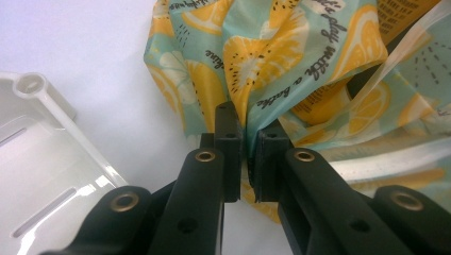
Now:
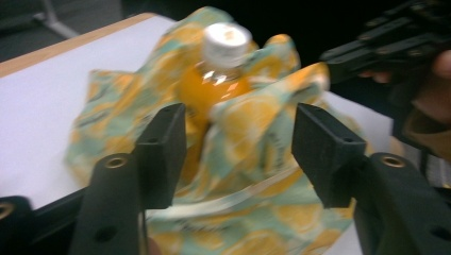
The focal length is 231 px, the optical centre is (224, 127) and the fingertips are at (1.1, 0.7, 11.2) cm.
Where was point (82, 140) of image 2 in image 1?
[171, 32]
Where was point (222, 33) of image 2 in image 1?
out of view
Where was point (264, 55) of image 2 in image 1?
out of view
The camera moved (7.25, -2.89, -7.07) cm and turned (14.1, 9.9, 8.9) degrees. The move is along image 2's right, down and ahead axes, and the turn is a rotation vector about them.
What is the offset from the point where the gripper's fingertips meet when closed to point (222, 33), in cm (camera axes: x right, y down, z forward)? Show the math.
Same point in image 1: out of view, so can't triangulate
Depth ≈ 15.1 cm
Right of the camera = (x − centre x) × depth ÷ focal length = (222 − 224) × 15.1 ÷ 231 = -0.1 cm
Down from the camera = (y − centre y) × depth ÷ focal length = (33 − 127) × 15.1 ÷ 231 = -6.1 cm
From the fingertips = (right, down, depth) − fingertips = (-0.1, -6.1, 15.1) − (1.1, 0.7, 11.2) = (-1.2, -6.8, 3.9) cm
Between the fingers? no
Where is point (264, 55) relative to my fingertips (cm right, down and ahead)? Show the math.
Same point in image 1: out of view, so can't triangulate
Depth ≈ 23.9 cm
Right of the camera = (x − centre x) × depth ÷ focal length = (264 − 224) × 23.9 ÷ 231 = 4.1 cm
Down from the camera = (y − centre y) × depth ÷ focal length = (55 − 127) × 23.9 ÷ 231 = -7.4 cm
From the fingertips = (right, down, depth) − fingertips = (4.1, -7.4, 23.9) − (1.1, 0.7, 11.2) = (3.0, -8.1, 12.7) cm
Between the fingers? no
